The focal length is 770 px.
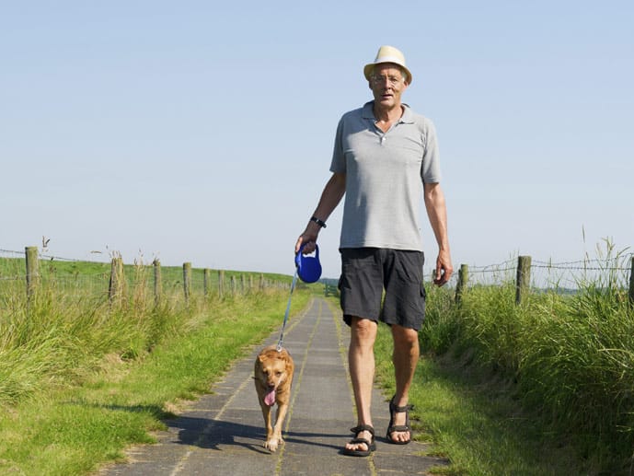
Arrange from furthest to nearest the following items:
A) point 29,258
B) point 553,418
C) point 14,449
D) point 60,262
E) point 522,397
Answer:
point 60,262 → point 29,258 → point 522,397 → point 553,418 → point 14,449

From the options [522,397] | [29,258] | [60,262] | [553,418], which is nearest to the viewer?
[553,418]

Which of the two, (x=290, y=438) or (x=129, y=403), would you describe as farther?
(x=129, y=403)

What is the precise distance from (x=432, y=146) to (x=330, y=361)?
570cm

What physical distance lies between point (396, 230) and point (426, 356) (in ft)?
20.7

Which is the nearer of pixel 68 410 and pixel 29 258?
pixel 68 410

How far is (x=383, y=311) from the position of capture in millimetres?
5113

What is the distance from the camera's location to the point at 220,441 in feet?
17.1

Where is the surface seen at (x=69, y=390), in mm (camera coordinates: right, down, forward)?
(-2239, 1382, 6848)

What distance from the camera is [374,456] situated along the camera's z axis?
4915 millimetres

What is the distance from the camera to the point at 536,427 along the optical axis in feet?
18.7

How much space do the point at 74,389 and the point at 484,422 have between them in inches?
143

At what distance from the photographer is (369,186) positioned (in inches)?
199

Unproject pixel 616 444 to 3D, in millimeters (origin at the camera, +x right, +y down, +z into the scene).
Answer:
(1839, 1268, 4782)

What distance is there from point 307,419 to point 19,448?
229 centimetres

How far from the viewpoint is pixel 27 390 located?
607 cm

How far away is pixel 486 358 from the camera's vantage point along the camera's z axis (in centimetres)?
843

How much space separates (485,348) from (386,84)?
4.48m

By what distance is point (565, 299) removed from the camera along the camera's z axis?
655cm

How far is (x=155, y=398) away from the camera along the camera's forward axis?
258 inches

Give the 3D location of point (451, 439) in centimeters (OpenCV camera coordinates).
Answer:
(92, 138, 529)

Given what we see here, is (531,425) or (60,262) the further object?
(60,262)

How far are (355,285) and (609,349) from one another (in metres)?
1.62
